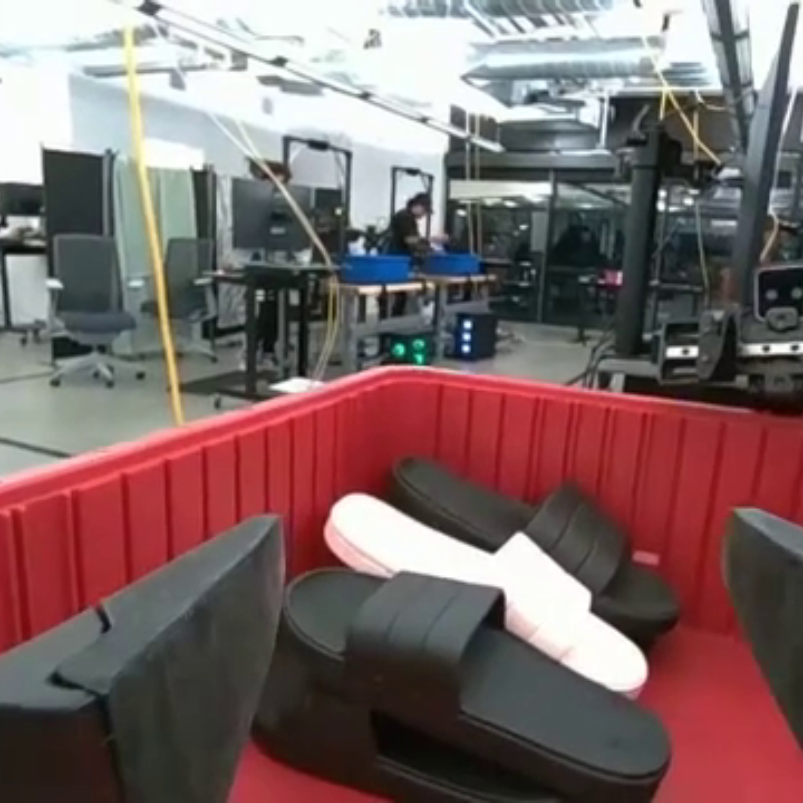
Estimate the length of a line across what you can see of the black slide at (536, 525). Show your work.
True span ~ 25.3 cm
Edge pixels: (413, 457), (680, 605)
Span in the image = sqrt((680 - 413)**2 + (605 - 457)**2) = 305 px
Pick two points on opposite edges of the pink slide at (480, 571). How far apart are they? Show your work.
True span ~ 23.2 cm
Edge pixels: (337, 504), (631, 642)
Span in the image = sqrt((631 - 337)**2 + (642 - 504)**2) = 325 px
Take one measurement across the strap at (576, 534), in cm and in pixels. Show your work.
True span ~ 7.6 cm
Edge pixels: (544, 505), (616, 571)
Span in the image = sqrt((616 - 544)**2 + (571 - 505)**2) = 98 px
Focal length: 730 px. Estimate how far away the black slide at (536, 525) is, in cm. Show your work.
Distance = focal length * true span / span in the image = 730 * 25.3 / 305 = 60.6 cm
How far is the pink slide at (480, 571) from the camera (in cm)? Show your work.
Distance = focal length * true span / span in the image = 730 * 23.2 / 325 = 52.1 cm
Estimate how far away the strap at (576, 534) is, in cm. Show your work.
Distance = focal length * true span / span in the image = 730 * 7.6 / 98 = 56.6 cm
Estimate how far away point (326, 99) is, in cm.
595.1
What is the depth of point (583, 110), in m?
5.991
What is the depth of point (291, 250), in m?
4.604
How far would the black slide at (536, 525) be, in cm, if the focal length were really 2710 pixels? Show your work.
Distance = focal length * true span / span in the image = 2710 * 25.3 / 305 = 224.8 cm
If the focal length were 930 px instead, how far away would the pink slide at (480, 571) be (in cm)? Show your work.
Distance = focal length * true span / span in the image = 930 * 23.2 / 325 = 66.4 cm
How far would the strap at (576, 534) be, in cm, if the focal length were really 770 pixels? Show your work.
Distance = focal length * true span / span in the image = 770 * 7.6 / 98 = 59.7 cm
